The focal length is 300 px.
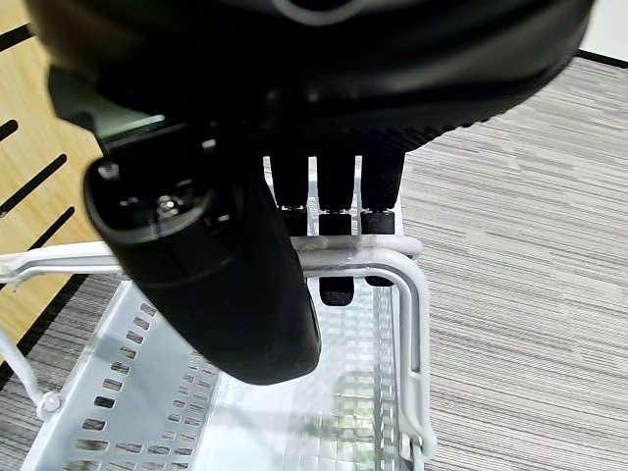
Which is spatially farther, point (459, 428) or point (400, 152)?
point (459, 428)

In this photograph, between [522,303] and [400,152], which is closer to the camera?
[400,152]

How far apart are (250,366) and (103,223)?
0.178ft

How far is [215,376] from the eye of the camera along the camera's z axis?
1.194ft

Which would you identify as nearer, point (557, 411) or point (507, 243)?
point (557, 411)

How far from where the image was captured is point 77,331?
61.4 cm

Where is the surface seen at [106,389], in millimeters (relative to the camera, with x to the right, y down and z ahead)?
(-162, 113, 231)

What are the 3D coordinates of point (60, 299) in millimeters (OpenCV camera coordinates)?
(-527, 114, 614)

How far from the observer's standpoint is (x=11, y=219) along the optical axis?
1.459 ft

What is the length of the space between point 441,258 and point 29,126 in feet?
2.928

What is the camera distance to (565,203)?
39.90 inches

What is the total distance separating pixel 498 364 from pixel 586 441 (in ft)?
0.619

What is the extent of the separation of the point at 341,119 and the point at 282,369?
2.98 inches

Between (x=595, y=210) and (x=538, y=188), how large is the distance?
0.187 metres

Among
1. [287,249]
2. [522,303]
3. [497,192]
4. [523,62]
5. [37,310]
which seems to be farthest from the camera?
[497,192]

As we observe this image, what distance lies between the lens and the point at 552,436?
551 mm

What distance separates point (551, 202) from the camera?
1.008 metres

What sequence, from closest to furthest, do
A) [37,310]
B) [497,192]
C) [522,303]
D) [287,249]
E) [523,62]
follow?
1. [523,62]
2. [287,249]
3. [37,310]
4. [522,303]
5. [497,192]

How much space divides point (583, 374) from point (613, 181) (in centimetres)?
92.6

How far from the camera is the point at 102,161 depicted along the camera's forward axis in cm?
6.0

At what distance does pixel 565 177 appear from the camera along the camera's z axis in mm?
1116

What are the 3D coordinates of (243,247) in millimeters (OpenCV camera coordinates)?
(-14, 0, 61)

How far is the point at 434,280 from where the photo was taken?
30.06 inches
